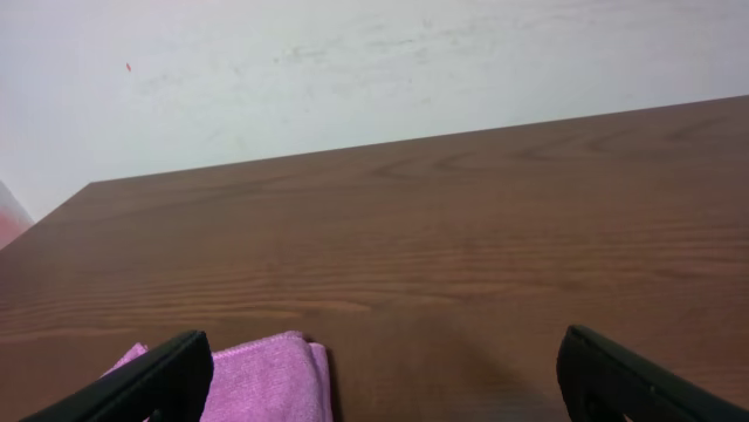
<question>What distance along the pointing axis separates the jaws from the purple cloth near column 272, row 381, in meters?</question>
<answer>About 0.098m.</answer>
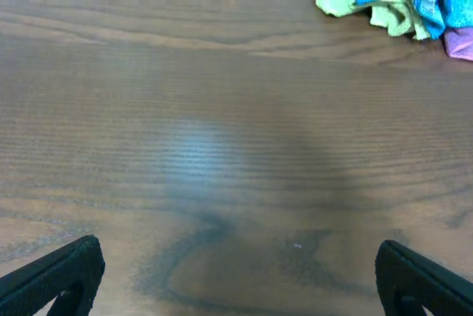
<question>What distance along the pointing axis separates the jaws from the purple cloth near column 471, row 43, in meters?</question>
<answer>About 0.273m.</answer>
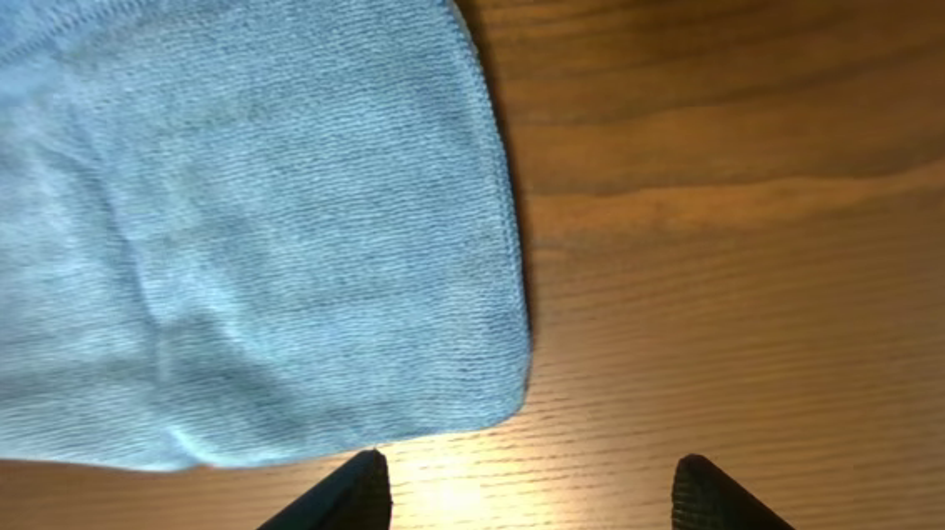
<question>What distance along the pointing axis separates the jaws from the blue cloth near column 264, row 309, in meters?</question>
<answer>About 0.119m.</answer>
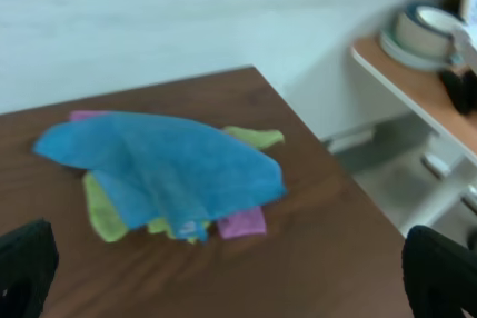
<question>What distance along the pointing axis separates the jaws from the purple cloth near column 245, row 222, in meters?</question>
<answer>About 0.326m.</answer>
